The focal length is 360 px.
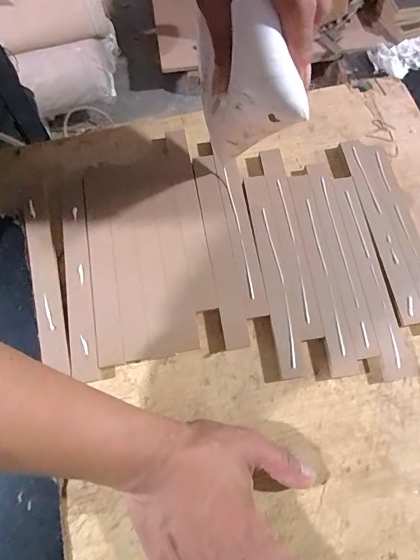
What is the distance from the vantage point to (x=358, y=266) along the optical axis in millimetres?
309

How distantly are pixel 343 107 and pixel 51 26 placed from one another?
3.643 ft

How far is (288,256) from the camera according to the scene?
31.1 cm

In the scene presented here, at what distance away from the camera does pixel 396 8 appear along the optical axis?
1.232 m

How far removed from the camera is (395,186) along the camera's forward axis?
0.333 metres

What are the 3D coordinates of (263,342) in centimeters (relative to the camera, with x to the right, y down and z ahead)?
(4.4, 5.1, 29.5)

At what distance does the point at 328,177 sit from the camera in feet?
1.118

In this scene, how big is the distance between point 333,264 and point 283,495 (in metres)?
0.184

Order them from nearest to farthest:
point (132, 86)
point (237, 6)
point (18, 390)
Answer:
point (18, 390) → point (237, 6) → point (132, 86)

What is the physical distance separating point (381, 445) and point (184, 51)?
1.393 m

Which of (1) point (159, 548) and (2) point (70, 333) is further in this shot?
(2) point (70, 333)

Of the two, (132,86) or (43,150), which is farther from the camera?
(132,86)

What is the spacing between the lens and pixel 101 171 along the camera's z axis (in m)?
0.347

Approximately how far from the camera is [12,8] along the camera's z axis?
104.1cm

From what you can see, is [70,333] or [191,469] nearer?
[191,469]

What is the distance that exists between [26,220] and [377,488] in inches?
14.07

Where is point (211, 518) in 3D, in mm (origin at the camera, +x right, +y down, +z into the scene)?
(1, 148, 222)

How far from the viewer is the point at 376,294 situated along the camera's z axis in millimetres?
301

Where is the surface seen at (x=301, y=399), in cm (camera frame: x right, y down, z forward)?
(7.2, 9.3, 28.0)

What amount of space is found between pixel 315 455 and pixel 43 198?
0.316m

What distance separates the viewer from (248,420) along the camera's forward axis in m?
0.275

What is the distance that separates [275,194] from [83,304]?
195 millimetres

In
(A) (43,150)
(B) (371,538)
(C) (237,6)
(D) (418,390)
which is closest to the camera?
(C) (237,6)
